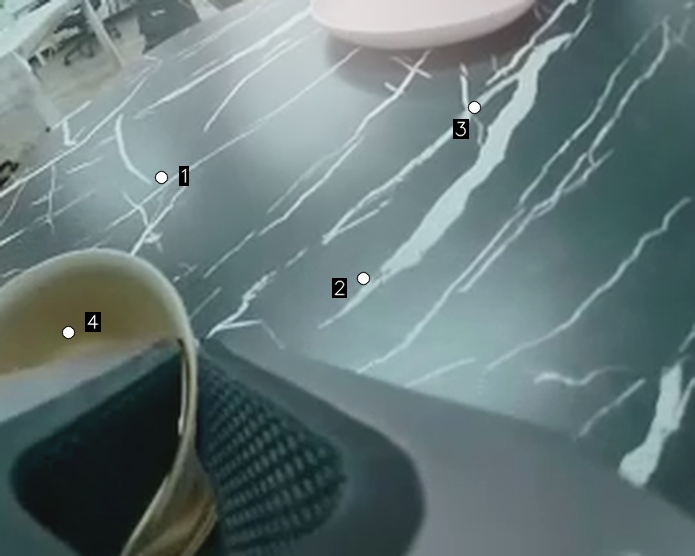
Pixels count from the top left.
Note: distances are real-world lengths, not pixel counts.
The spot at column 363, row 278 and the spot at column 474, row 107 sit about 15.8cm from each other.
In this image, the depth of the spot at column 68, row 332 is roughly 12.9cm.
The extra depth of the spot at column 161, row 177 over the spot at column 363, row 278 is 7.8cm.
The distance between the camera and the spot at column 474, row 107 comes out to 27.9cm.
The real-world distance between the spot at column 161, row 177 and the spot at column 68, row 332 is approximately 20.8cm.
